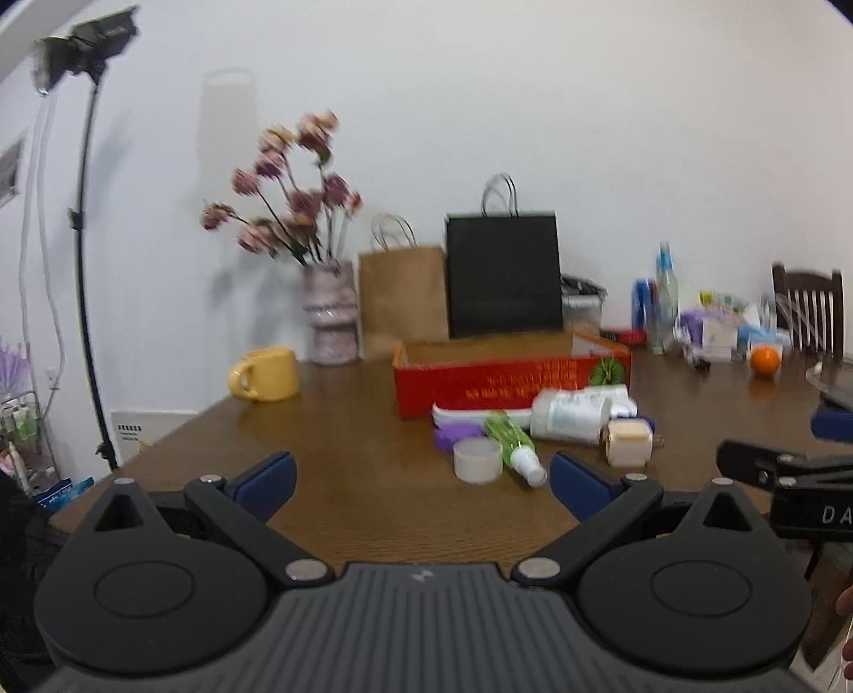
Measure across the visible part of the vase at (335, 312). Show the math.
Physical size: about 12.3 cm
Edges: (306, 316), (358, 310)
Apparent size = sqrt((358 - 306)^2 + (316 - 310)^2) = 52 px
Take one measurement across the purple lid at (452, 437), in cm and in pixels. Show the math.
Physical size: about 5.3 cm
Edges: (435, 443), (481, 428)
Apparent size = sqrt((481 - 435)^2 + (443 - 428)^2) = 48 px
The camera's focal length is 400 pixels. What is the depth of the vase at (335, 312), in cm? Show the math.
Distance = focal length * physical size / apparent size = 400 * 12.3 / 52 = 94.6 cm
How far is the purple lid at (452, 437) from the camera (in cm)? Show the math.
Distance = focal length * physical size / apparent size = 400 * 5.3 / 48 = 44.2 cm
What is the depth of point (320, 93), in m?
0.893
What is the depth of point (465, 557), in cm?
24.3
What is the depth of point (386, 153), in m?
0.922
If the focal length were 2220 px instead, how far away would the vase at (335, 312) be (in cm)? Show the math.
Distance = focal length * physical size / apparent size = 2220 * 12.3 / 52 = 525.1 cm
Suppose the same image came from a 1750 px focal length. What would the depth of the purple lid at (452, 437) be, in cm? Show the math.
Distance = focal length * physical size / apparent size = 1750 * 5.3 / 48 = 193.2 cm
